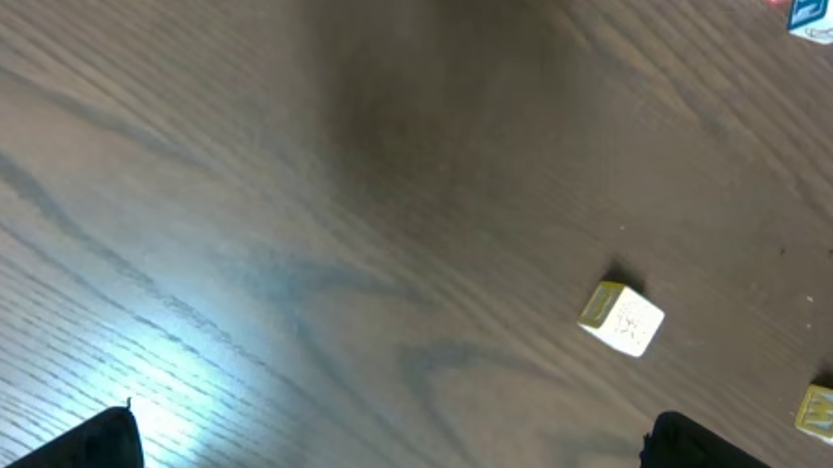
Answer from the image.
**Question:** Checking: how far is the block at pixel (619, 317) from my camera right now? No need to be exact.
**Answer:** ~13 inches

